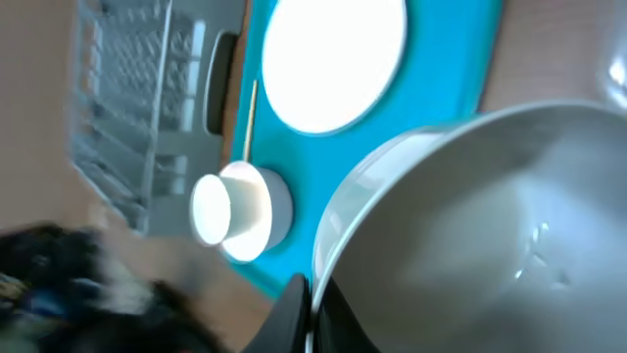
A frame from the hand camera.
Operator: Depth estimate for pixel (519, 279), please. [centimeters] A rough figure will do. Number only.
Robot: 13
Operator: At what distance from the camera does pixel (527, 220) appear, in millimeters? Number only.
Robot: 123
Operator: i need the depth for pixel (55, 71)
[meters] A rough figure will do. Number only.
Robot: 0.81
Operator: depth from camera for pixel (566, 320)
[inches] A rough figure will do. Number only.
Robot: 4
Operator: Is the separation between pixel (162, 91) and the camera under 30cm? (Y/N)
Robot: N
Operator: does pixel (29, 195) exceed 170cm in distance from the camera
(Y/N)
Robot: N
